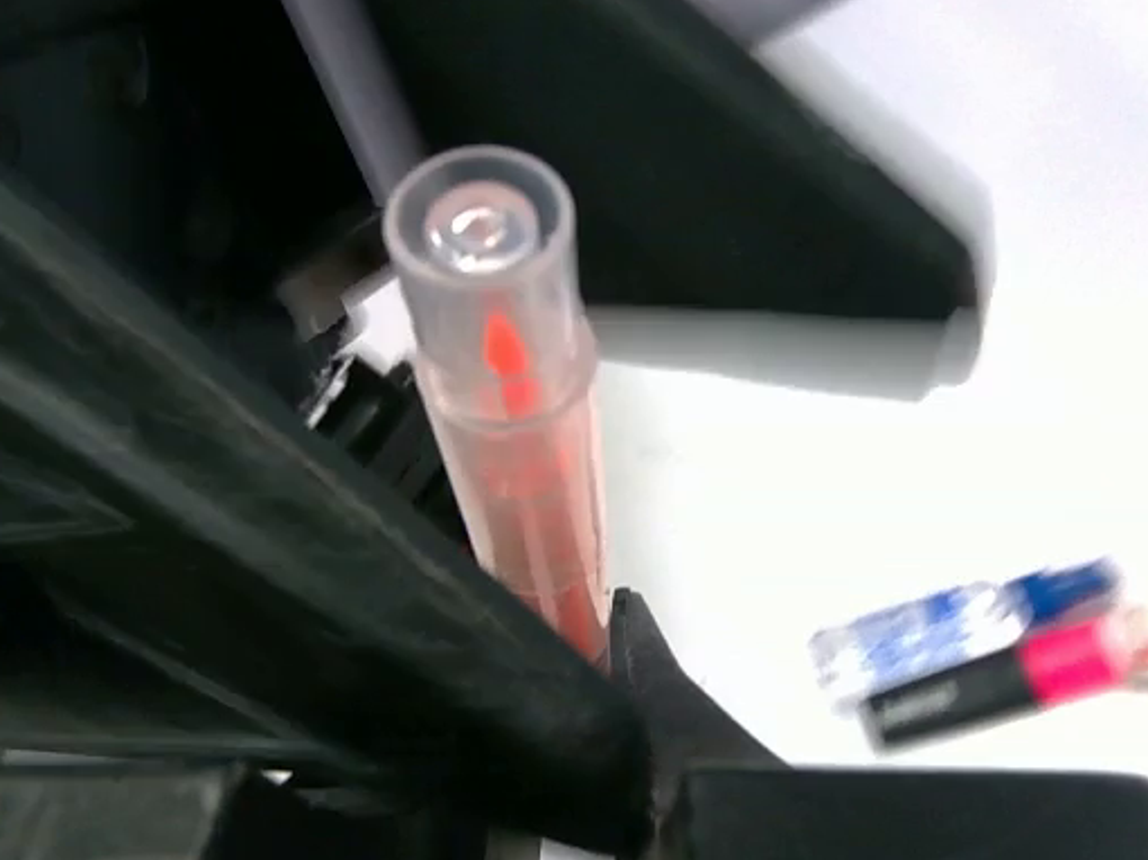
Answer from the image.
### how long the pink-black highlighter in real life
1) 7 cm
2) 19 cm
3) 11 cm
3) 11 cm

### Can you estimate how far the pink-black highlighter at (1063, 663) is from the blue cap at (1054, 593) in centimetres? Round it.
3 cm

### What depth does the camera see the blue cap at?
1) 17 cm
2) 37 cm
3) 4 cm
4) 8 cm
2) 37 cm

